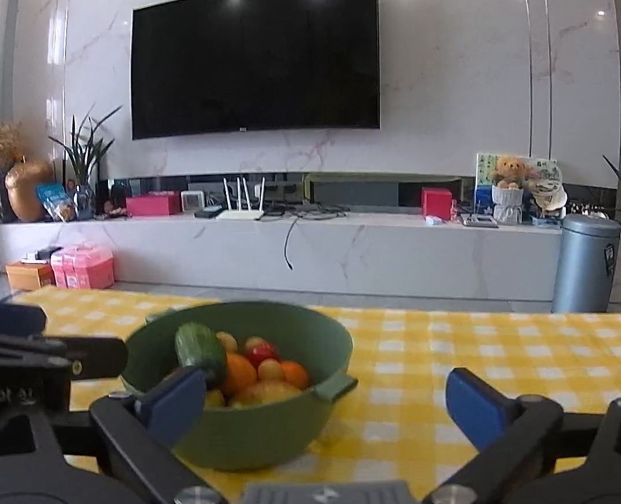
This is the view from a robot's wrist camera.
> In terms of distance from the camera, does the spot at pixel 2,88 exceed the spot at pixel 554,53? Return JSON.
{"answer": true}
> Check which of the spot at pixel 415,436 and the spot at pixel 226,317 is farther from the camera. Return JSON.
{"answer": "spot at pixel 226,317"}
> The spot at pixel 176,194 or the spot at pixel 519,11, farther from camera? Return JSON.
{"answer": "spot at pixel 176,194"}
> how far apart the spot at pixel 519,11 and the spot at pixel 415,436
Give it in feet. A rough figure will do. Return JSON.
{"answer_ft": 6}
